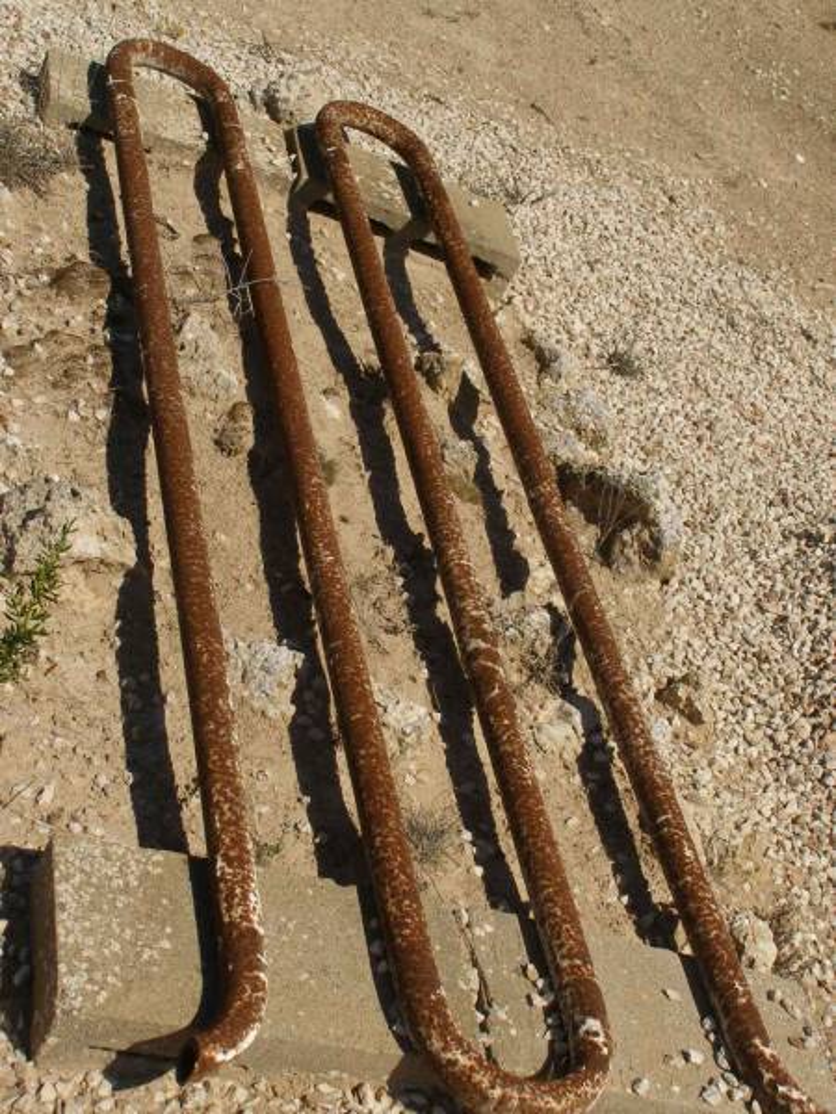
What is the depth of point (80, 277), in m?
7.070
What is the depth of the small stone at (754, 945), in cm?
559.8
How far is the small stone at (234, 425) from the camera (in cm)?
676.6
